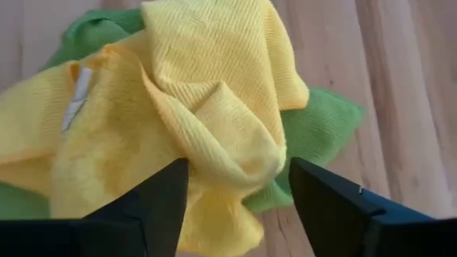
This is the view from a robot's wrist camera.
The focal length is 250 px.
Q: In standard image coordinates, is the x value of the green towel at (x=320, y=125) greater than half the image width?
A: yes
Q: Which side edge of the image is the green towel at (x=320, y=125) not close to, left or right?
A: left
